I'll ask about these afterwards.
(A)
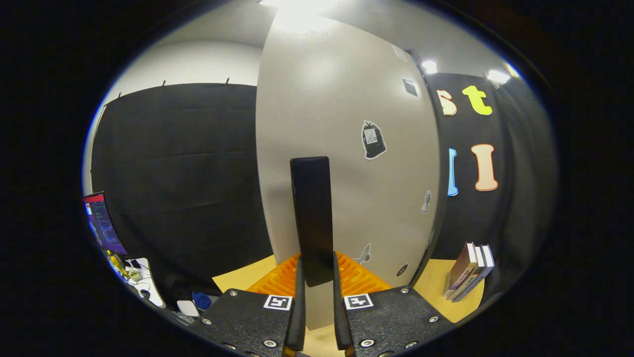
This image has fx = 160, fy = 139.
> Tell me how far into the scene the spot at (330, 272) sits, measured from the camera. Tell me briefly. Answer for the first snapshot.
14.4 centimetres or so.
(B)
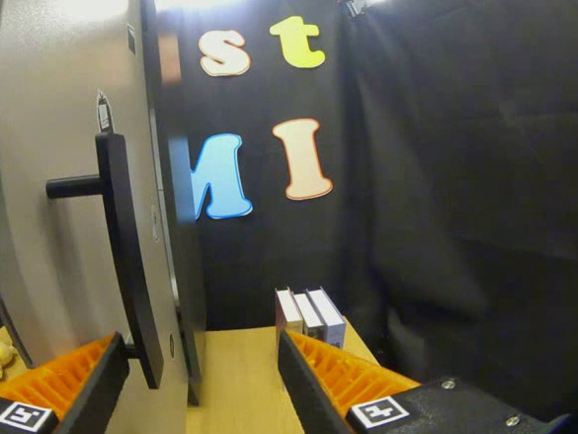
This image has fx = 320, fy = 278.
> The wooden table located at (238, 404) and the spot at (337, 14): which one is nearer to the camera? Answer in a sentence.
The wooden table located at (238, 404) is nearer.
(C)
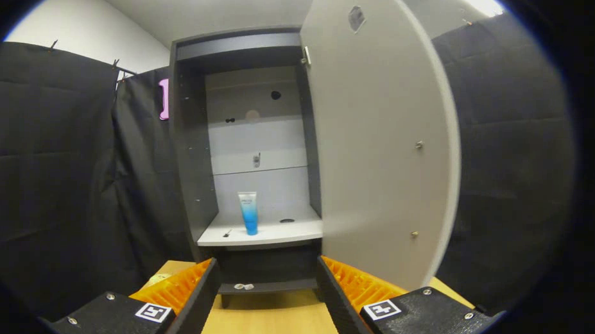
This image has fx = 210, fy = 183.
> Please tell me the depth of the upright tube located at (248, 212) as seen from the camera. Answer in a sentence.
The upright tube located at (248, 212) sits about 51.5 centimetres away.
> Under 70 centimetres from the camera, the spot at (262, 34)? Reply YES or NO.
YES
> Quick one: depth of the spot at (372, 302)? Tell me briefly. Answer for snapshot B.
About 122.5 centimetres.
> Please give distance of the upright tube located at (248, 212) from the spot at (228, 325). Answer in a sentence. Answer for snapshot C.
My estimate is 41.7 centimetres.
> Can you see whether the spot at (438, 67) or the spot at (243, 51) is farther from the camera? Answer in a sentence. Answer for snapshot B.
The spot at (243, 51) is further.
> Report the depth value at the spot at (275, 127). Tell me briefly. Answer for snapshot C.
73.4 centimetres from the camera.
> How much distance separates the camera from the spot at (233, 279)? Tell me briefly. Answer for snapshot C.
Close to 53.7 centimetres.
